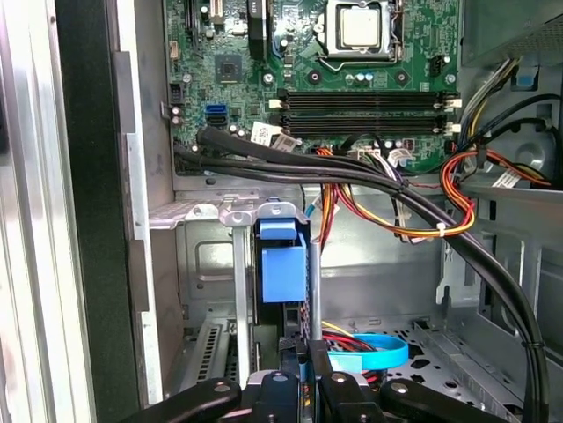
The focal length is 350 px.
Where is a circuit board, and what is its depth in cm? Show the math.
Location: (251, 83)
Endpoints: (169, 73), (456, 73)
Apparent size = 456 − 169 = 287 px
Real size ≈ 24.5 cm
Depth = focal length × real size / apparent size = 350 × 24.5 / 287 = 29.9 cm
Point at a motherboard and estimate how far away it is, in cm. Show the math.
Location: (321, 72)
Endpoints: (170, 86), (456, 86)
Apparent size = 456 − 170 = 286 px
Real size ≈ 24.3 cm
Depth = focal length × real size / apparent size = 350 × 24.3 / 286 = 29.7 cm
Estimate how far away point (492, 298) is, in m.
0.333
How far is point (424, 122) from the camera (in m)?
0.298
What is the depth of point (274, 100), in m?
0.273
